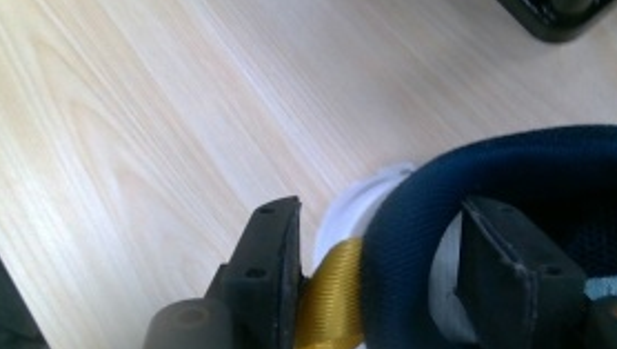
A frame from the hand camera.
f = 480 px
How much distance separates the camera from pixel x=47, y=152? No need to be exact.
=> Maybe 23 cm.
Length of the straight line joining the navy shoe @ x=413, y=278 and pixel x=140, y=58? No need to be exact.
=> ~18 cm
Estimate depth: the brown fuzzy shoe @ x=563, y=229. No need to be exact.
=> This photo doesn't show any brown fuzzy shoe.
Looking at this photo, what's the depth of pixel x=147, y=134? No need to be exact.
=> It's roughly 22 cm from the lens.
